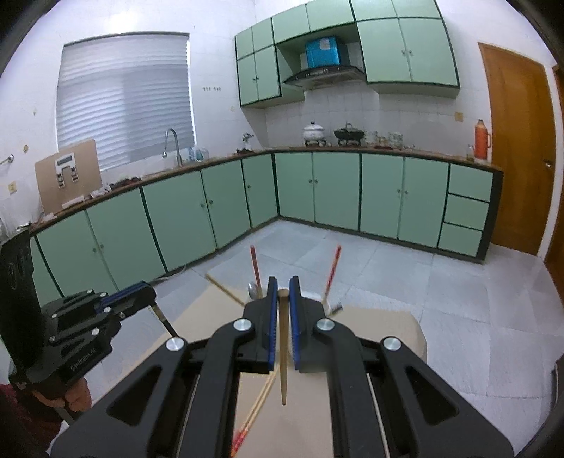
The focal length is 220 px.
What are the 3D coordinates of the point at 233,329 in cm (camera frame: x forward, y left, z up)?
(7.6, 1.9, -3.8)

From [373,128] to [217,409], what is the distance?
7.617ft

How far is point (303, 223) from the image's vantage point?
2.28 m

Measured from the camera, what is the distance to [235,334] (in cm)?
7.4

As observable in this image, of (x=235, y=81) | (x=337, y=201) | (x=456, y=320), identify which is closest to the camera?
(x=456, y=320)

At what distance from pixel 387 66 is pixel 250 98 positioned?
154.3 centimetres

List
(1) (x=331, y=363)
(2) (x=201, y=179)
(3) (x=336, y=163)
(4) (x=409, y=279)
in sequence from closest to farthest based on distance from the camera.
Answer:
1. (1) (x=331, y=363)
2. (4) (x=409, y=279)
3. (2) (x=201, y=179)
4. (3) (x=336, y=163)

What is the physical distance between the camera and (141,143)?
1538 millimetres

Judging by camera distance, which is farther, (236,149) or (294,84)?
(236,149)

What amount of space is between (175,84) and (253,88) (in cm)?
87.7

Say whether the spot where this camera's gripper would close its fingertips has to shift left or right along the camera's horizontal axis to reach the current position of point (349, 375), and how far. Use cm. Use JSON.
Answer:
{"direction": "right", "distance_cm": 1.9}

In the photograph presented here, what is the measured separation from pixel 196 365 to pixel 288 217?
2.31 m

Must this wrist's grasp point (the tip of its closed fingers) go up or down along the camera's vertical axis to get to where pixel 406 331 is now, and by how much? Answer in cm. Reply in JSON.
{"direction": "down", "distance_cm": 18.9}

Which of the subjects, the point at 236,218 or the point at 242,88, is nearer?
the point at 236,218

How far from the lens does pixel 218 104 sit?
2052mm

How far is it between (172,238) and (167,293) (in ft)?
1.36

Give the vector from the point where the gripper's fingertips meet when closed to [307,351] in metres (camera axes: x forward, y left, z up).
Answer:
(-0.058, -0.008, -0.008)

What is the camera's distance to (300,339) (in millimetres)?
76

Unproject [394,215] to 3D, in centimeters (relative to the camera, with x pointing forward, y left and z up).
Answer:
(160.8, -90.9, 12.3)

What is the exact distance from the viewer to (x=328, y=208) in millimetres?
2001

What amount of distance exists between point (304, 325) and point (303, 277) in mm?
1396

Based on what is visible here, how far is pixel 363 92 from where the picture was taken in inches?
69.54

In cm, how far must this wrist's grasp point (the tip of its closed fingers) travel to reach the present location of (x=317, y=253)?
160.4

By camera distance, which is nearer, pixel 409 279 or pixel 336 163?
pixel 409 279

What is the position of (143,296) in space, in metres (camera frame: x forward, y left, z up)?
(0.154, 0.122, -0.058)

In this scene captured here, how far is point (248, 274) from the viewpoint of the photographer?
1.53 metres

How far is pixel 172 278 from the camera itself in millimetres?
1511
